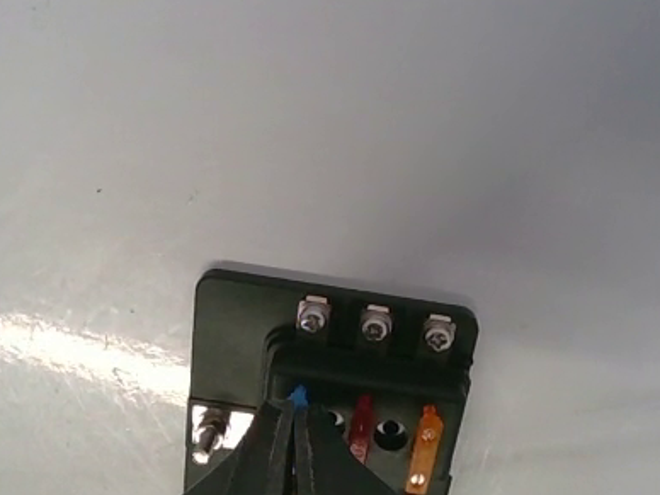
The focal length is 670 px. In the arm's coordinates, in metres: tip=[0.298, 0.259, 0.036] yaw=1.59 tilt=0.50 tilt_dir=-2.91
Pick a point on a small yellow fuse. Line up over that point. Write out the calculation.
Small yellow fuse: pixel (427, 438)
Where the gripper would land: (297, 365)
Offset right in the picture ≈ 0.033 m
Offset up in the picture ≈ -0.007 m
Picture right, in the arm's axes = (cos(yaw), sin(yaw)) = (cos(1.59), sin(1.59)) = (-0.019, 1.000)
Picture up, in the arm's axes = (-sin(yaw), cos(yaw)) = (-1.000, -0.019)
Move = offset right · picture right + offset up · picture up = 0.033 · (-0.019, 1.000) + (-0.007) · (-1.000, -0.019) = (0.006, 0.033) m
Goal = tip + move = (0.298, 0.259) + (0.006, 0.033) = (0.304, 0.292) m
Distance to move = √(0.006² + 0.033²) = 0.034 m
Already lined up (within 0.02 m)? 0.034 ≥ 0.02, so no
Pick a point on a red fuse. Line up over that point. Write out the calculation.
Red fuse: pixel (363, 421)
Where the gripper would land: (297, 365)
Offset right in the picture ≈ 0.018 m
Offset up in the picture ≈ -0.003 m
Picture right, in the arm's axes = (cos(yaw), sin(yaw)) = (cos(1.59), sin(1.59)) = (-0.019, 1.000)
Picture up, in the arm's axes = (-sin(yaw), cos(yaw)) = (-1.000, -0.019)
Move = offset right · picture right + offset up · picture up = 0.018 · (-0.019, 1.000) + (-0.003) · (-1.000, -0.019) = (0.003, 0.018) m
Goal = tip + move = (0.298, 0.259) + (0.003, 0.018) = (0.301, 0.277) m
Distance to move = √(0.003² + 0.018²) = 0.018 m
Already lined up (within 0.02 m)? 0.018 < 0.02, so yes
